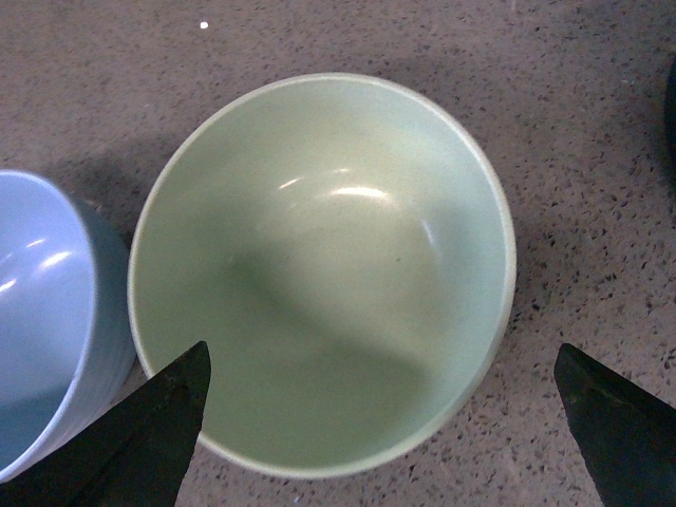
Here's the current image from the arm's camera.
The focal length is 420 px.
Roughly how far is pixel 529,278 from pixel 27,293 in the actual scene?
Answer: about 25 centimeters
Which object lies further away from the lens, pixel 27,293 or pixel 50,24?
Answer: pixel 50,24
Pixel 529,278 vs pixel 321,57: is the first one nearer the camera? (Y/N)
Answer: Y
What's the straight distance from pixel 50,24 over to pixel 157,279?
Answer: about 23 centimeters
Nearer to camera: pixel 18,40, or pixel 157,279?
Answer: pixel 157,279
